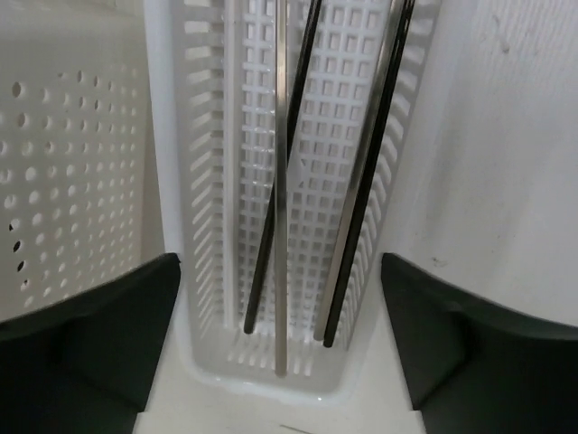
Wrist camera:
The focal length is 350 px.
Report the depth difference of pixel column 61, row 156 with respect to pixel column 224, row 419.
-0.189 m
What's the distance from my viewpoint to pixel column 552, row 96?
0.150 m
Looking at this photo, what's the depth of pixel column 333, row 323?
0.226 m
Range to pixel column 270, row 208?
0.191 m
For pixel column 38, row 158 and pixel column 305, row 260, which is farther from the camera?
Pixel column 305, row 260
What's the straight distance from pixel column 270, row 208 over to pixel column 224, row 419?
0.228 m
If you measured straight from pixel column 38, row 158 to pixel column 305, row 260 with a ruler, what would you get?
0.137 m
